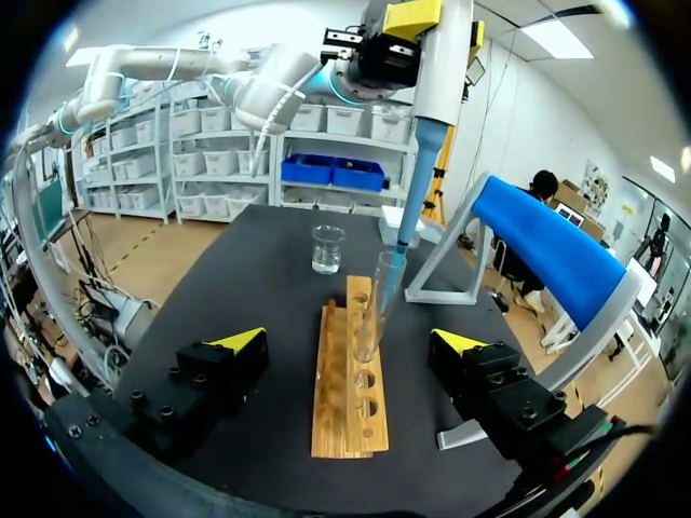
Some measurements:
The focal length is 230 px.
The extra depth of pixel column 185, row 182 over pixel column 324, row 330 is 65 in.
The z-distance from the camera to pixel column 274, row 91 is 10 in.
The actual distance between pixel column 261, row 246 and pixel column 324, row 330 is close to 11 in.
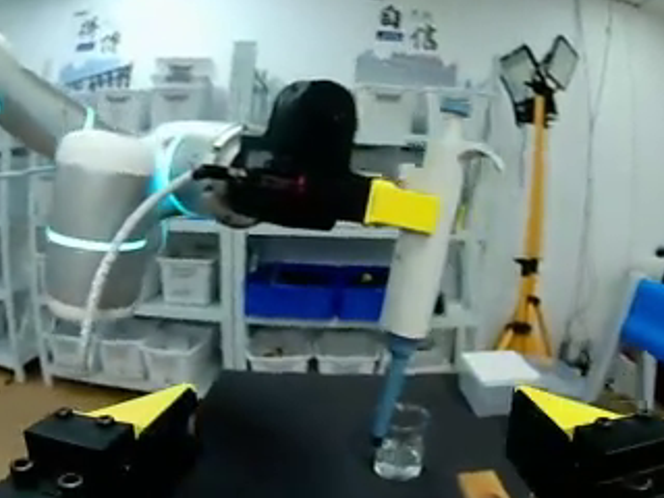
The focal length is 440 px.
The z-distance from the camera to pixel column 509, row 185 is 94 in.
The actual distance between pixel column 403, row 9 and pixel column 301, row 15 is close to 24 in.
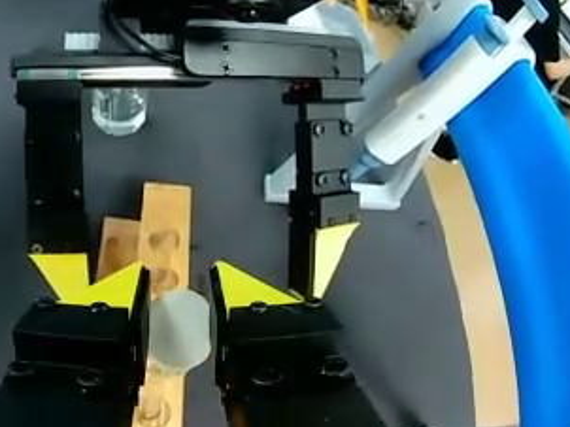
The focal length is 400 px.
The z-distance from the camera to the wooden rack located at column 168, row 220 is 11 in.
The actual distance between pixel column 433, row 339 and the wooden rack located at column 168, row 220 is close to 12 in.
